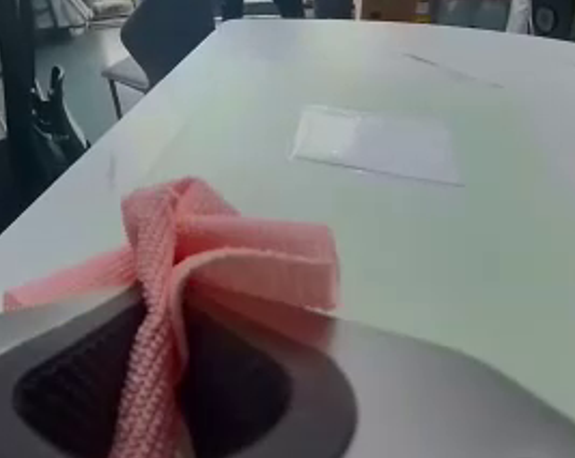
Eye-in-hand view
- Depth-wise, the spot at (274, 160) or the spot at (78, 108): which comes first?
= spot at (274, 160)
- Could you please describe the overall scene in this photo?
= A gripper in the foreground is holding a folded piece of textured cloth above a pale table. A flat, clear rectangular item lies further back on the table, and a chair and other items are visible in the background.
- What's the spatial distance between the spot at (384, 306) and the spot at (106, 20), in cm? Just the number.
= 416.2
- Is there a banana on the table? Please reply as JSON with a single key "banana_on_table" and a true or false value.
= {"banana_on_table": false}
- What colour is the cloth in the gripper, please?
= Pink
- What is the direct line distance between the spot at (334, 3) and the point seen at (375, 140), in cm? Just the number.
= 285.9
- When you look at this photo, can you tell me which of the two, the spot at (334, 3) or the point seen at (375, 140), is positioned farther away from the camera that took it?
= spot at (334, 3)
